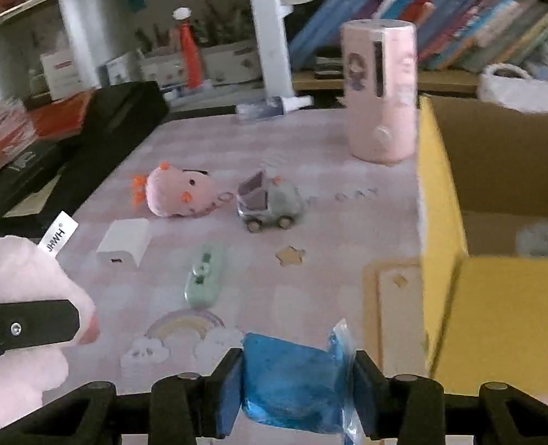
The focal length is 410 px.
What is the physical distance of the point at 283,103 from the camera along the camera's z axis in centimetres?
61.0

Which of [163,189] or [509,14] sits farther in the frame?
[509,14]

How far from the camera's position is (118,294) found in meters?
0.342

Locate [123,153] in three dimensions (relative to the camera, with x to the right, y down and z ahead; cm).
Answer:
(-22.7, -10.7, 58.9)

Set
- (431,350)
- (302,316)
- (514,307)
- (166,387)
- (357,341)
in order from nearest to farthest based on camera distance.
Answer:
(166,387), (514,307), (431,350), (357,341), (302,316)

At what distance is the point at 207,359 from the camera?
0.896ft

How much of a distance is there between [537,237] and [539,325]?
0.148m

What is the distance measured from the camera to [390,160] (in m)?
0.459

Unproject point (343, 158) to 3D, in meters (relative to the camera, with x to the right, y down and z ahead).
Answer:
(0.082, -0.078, 0.487)

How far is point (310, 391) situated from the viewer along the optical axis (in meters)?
0.111

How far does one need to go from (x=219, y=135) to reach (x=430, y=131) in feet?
1.257

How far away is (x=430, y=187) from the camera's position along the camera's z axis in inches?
10.76

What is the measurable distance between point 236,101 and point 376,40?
1.280 ft

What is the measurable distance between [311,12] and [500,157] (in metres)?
0.458

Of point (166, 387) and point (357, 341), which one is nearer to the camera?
point (166, 387)

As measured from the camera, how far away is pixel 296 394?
0.111 meters

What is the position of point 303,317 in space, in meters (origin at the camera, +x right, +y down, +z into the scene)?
(0.022, 0.069, 0.293)

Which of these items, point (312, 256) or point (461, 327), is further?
point (312, 256)

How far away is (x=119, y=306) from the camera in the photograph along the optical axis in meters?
0.330

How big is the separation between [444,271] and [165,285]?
234 mm

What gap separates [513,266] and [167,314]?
25.3cm

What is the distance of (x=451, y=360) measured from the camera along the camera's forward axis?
0.198m

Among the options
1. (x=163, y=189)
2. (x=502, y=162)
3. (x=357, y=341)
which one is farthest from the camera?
(x=163, y=189)
